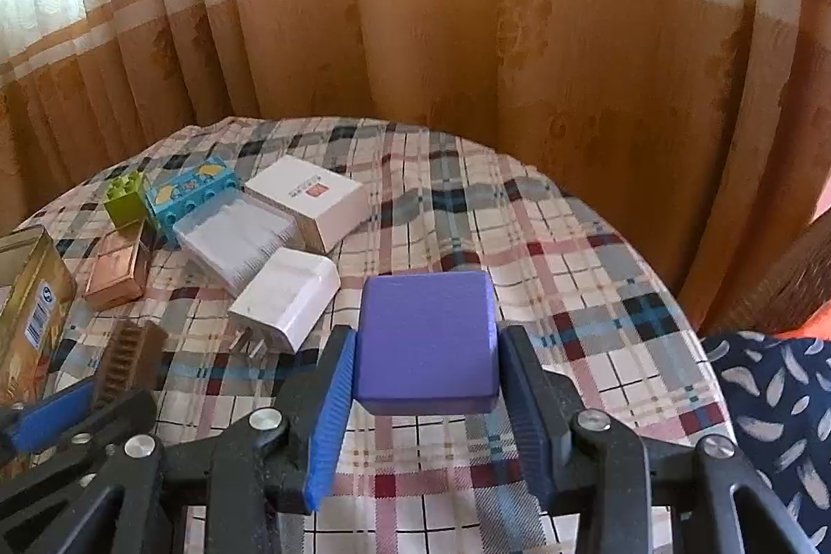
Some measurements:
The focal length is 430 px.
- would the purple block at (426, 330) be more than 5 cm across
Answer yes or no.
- no
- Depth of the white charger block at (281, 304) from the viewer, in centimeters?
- Its depth is about 18.7 cm.
